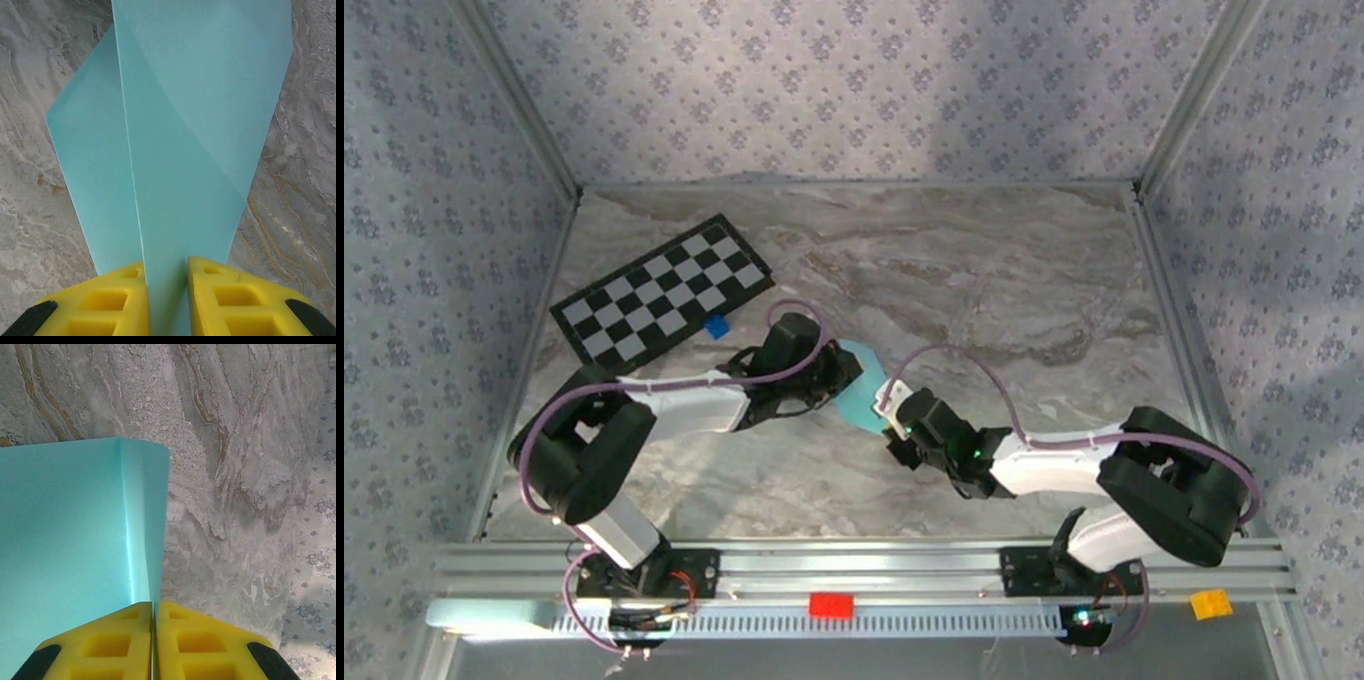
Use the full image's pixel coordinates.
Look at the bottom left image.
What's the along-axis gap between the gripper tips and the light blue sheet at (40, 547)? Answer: 3.3 cm.
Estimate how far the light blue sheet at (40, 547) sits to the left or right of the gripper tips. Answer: 4.9 cm left.
